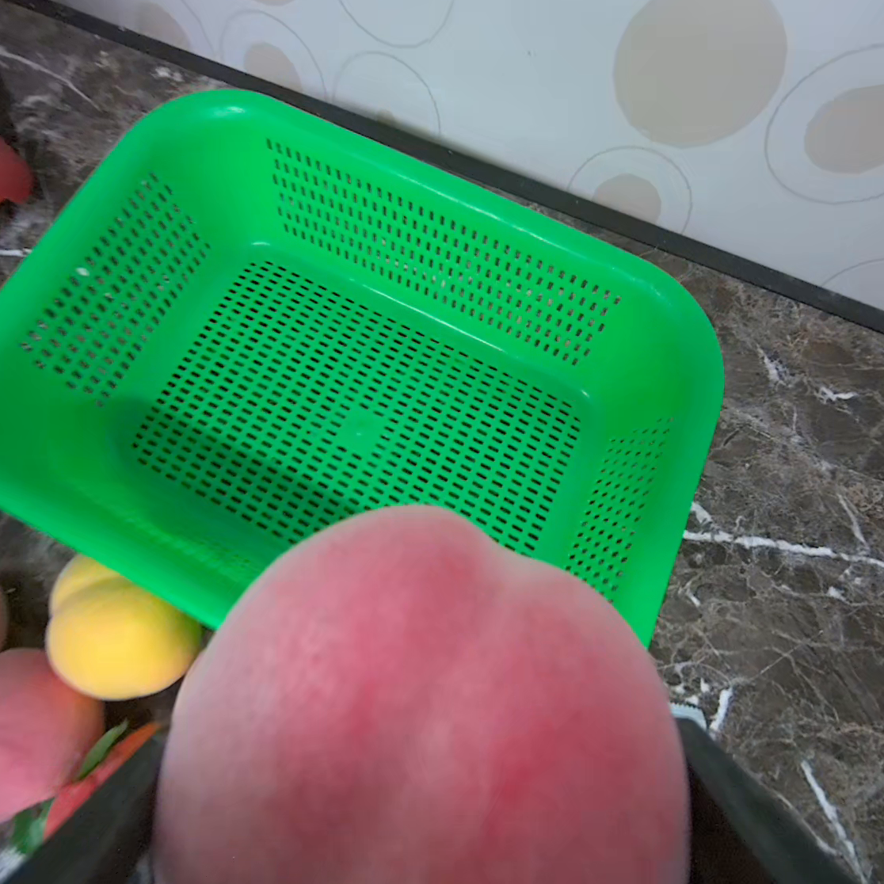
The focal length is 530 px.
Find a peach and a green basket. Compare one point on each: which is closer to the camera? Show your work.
Peach: pixel (425, 751), depth ≈ 6.2 cm
Green basket: pixel (288, 335), depth ≈ 38.7 cm
Compare the depths: 6.2 < 38.7
Answer: peach
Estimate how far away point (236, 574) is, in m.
0.284
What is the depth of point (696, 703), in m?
0.331
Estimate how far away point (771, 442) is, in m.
0.382
